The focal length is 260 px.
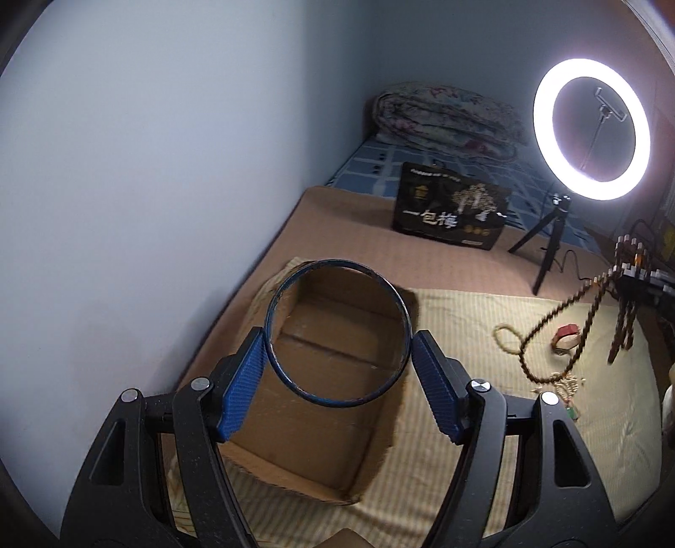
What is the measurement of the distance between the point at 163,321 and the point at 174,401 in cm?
25.9

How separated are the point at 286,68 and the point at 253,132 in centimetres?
15.7

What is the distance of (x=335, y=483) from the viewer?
19.8 centimetres

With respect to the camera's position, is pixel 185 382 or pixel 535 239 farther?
pixel 535 239

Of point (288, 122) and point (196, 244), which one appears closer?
point (196, 244)

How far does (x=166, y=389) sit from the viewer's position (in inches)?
10.35

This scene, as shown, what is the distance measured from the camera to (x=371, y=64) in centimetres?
92.6

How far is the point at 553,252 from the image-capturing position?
378 mm

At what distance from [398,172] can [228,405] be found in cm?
86.4

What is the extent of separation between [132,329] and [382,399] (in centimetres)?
29.1

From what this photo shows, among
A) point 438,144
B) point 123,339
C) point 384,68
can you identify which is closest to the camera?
point 123,339

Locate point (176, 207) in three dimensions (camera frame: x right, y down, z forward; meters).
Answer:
(-0.186, -0.067, 0.251)

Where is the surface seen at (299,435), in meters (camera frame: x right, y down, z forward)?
(-0.042, 0.183, 0.236)

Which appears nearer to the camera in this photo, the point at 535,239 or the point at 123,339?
the point at 123,339

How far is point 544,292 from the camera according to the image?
411mm

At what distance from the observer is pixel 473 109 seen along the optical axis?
0.843 meters

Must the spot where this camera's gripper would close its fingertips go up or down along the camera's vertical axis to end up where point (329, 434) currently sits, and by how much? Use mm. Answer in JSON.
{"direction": "down", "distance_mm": 148}

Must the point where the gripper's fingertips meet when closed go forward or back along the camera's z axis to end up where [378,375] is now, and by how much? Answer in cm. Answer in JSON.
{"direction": "forward", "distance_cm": 16.1}

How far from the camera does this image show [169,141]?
21.0 centimetres

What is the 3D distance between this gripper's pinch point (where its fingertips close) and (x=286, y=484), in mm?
166

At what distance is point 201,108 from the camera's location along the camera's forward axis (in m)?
0.236

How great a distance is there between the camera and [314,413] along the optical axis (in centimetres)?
25.6

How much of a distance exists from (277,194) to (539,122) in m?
0.504

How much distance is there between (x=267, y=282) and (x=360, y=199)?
1.076 feet

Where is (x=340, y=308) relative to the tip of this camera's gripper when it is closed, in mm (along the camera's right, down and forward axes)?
(3, 25, 231)

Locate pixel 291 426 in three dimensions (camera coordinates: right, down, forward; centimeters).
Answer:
(-5.1, 17.6, 24.2)

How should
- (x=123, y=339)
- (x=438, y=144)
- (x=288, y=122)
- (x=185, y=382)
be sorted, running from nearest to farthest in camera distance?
(x=123, y=339) → (x=185, y=382) → (x=288, y=122) → (x=438, y=144)
